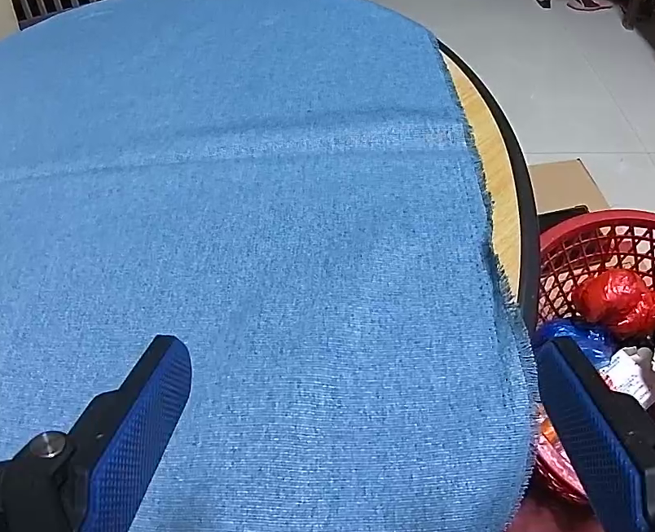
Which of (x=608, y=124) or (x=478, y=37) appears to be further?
(x=478, y=37)

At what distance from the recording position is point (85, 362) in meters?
0.252

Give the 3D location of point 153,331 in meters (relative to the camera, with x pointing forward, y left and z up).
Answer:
(0.261, 0.095, -0.037)

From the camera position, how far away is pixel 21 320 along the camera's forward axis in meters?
0.274

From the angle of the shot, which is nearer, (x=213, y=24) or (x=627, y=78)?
(x=213, y=24)

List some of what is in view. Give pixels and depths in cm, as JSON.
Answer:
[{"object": "blue cloth", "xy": [167, 236], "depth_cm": 30.6}]

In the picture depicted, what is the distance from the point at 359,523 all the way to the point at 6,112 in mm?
529

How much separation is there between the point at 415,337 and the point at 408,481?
0.240ft

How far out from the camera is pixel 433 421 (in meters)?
0.214

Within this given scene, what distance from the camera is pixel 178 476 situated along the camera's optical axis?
8.25 inches

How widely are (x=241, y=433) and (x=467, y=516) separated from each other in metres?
0.106

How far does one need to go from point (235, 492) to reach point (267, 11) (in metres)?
0.507

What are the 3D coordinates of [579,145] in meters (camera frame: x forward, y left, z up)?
(1.244, -0.706, 0.326)

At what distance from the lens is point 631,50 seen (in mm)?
1571

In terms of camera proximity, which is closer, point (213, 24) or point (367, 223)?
point (367, 223)

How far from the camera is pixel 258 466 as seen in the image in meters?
0.210

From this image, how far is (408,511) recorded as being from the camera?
190mm

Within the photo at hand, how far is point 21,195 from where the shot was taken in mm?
355
